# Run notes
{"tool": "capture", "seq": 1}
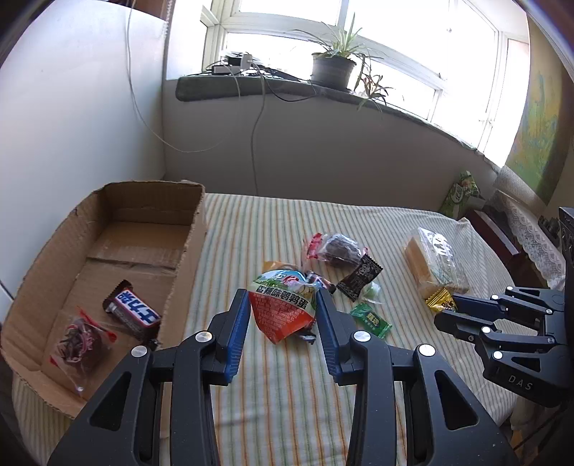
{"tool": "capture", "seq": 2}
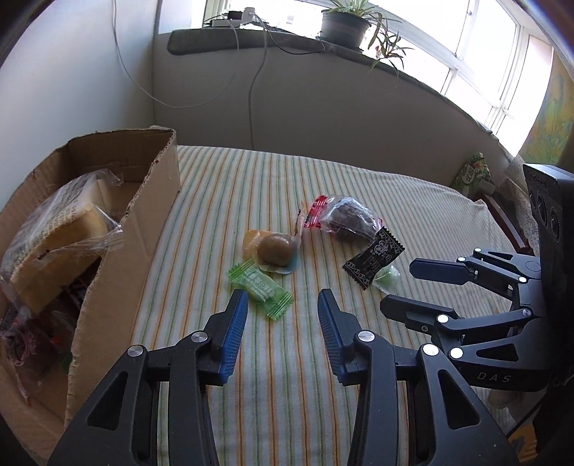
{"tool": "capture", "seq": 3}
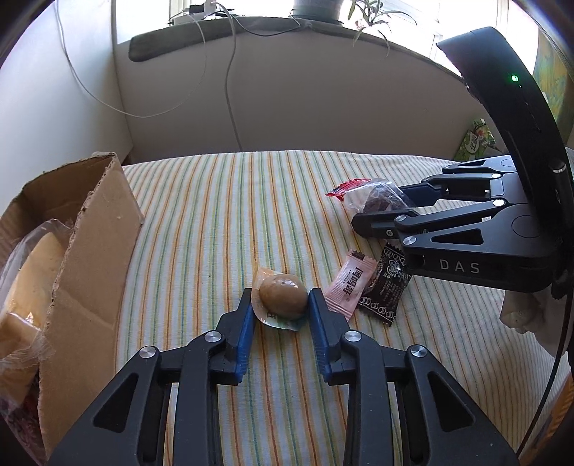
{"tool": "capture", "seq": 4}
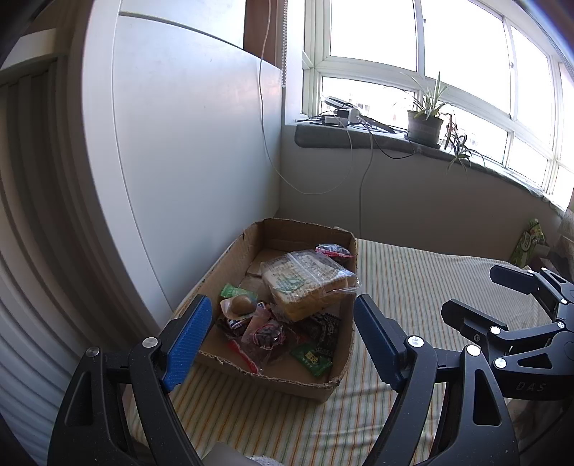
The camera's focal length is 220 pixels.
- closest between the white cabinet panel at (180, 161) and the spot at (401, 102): The white cabinet panel at (180, 161).
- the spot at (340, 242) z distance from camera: 36 cm.
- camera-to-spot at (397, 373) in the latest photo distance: 6 cm.
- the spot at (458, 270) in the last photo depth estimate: 35 cm.
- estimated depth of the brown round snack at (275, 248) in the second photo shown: 16 cm.
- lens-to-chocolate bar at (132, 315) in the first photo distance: 15 cm.
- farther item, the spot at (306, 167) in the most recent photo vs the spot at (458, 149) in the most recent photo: The spot at (306, 167) in the most recent photo.
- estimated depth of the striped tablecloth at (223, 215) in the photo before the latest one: 16 cm.
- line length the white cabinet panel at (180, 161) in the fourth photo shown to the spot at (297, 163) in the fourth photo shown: 53 cm.
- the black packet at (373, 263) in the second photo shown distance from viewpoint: 17 cm.
